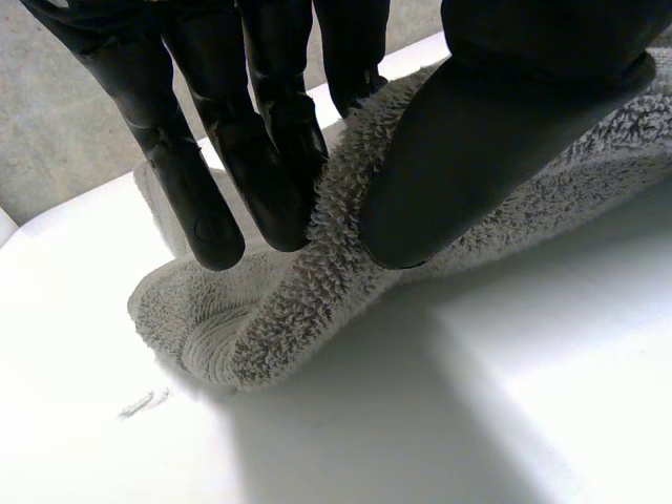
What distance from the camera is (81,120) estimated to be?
0.626 metres

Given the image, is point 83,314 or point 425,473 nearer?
point 425,473

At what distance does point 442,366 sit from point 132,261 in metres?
0.296

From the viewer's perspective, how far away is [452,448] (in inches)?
5.10

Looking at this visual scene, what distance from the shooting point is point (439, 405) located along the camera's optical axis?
14.3 centimetres

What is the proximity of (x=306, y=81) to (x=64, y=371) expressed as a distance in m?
0.596

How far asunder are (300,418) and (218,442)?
0.113 ft

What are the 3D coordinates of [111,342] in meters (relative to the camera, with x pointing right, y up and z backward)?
(-0.139, -0.054, -0.253)

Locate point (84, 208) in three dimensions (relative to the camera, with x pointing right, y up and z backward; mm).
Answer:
(-362, 68, -586)

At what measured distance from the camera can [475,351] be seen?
0.510 ft

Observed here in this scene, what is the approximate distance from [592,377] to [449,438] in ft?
0.169

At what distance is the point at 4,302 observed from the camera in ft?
1.269

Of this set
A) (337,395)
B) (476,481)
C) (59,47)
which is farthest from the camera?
(59,47)

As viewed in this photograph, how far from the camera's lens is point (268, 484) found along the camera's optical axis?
0.455ft

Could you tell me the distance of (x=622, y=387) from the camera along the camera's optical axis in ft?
0.425

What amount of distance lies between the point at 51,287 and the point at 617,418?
1.407ft

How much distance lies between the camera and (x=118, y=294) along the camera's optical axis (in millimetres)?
309

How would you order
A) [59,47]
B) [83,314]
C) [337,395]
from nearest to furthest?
[337,395] < [83,314] < [59,47]

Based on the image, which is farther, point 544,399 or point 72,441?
point 72,441

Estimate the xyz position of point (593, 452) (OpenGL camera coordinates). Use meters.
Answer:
(0.074, -0.057, -0.118)

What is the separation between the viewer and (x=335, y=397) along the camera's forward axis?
0.159 meters

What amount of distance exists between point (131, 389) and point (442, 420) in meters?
0.157
